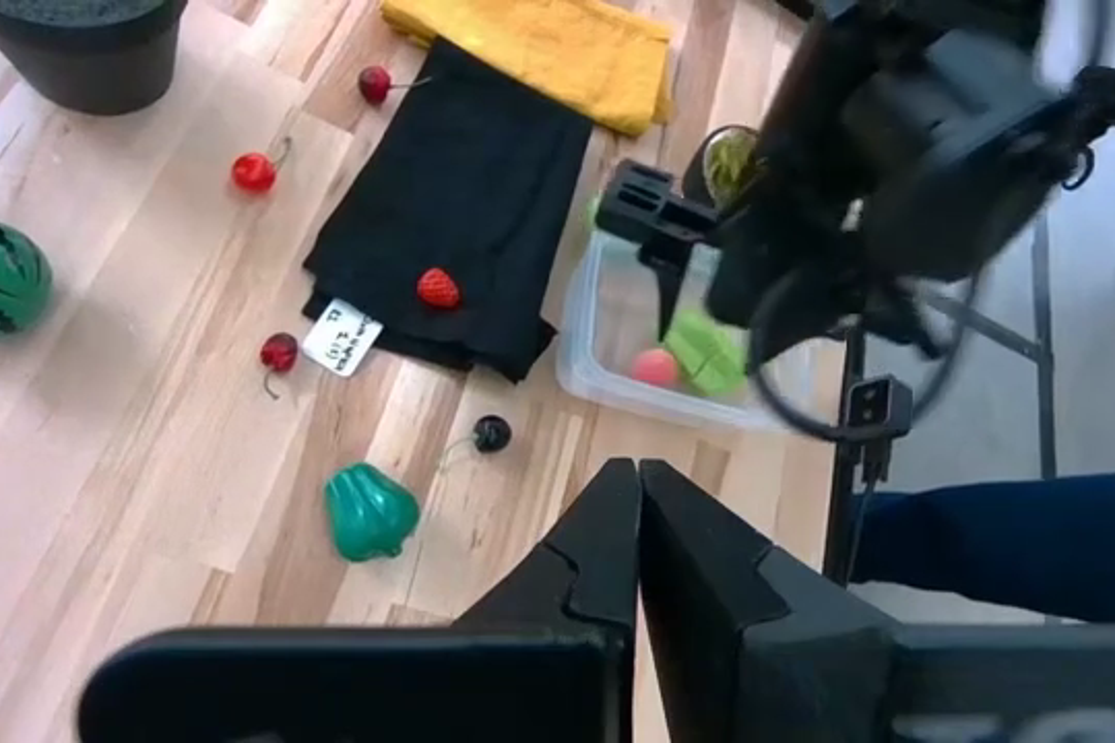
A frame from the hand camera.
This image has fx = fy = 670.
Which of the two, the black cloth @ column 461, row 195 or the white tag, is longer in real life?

the black cloth

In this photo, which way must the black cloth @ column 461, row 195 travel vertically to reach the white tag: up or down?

down

